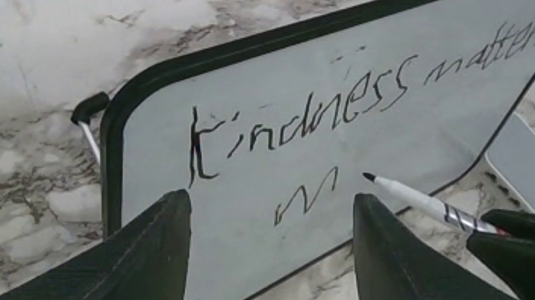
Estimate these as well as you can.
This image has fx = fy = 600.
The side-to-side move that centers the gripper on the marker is 6.5 cm to the right.
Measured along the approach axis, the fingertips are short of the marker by 8.2 cm.
